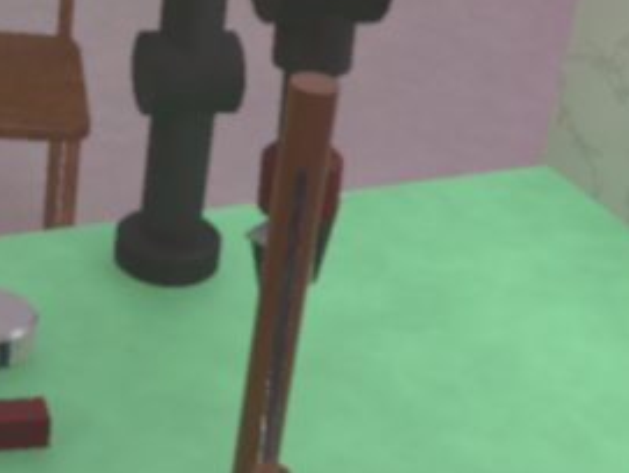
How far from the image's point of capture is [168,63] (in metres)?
1.445

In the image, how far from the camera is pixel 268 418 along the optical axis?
931 millimetres

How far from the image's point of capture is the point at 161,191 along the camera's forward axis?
1.516 m

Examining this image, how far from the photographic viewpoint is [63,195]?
2944 millimetres

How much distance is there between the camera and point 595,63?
5.939 feet

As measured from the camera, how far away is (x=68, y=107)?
2.947 m

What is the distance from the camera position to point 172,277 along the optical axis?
1.532m

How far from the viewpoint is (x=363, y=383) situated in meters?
1.445
